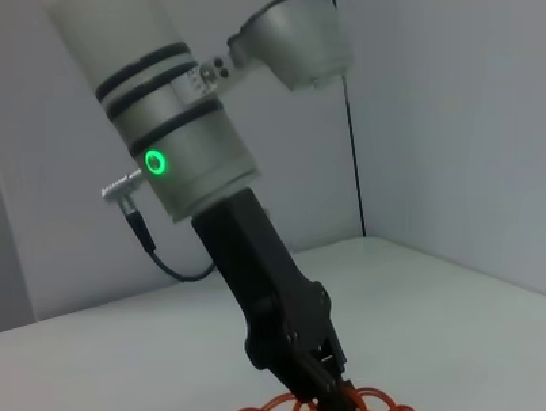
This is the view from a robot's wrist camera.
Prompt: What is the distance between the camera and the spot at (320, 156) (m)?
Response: 0.989 m from the camera.

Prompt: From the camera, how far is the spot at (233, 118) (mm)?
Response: The camera is 942 mm from the spot at (233, 118).

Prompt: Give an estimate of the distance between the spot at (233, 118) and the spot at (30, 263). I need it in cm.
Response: Looks like 27.1 cm.

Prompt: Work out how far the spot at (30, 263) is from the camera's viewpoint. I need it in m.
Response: 0.888 m, roughly.

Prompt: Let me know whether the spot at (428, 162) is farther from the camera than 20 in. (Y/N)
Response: Y

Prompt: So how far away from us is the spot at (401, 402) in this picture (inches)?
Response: Maybe 22.7 in.

